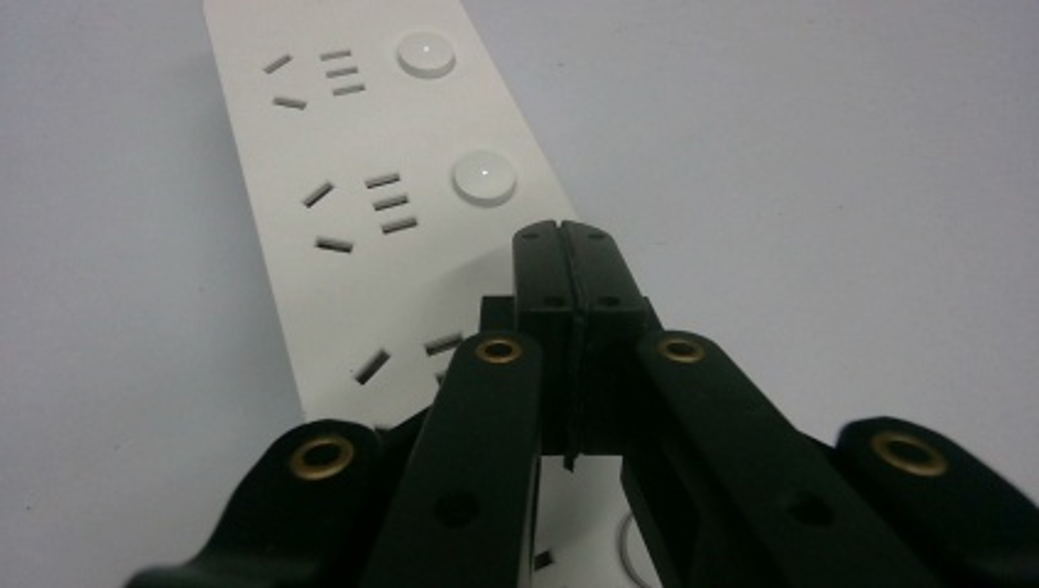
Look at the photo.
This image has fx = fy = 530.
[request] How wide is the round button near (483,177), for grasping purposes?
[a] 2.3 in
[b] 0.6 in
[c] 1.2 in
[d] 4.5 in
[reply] b
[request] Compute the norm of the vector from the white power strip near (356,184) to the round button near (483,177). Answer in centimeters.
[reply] 2.8 cm
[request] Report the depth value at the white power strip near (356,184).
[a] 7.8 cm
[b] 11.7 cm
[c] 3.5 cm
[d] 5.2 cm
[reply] b
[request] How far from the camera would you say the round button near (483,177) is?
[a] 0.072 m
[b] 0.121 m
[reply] b
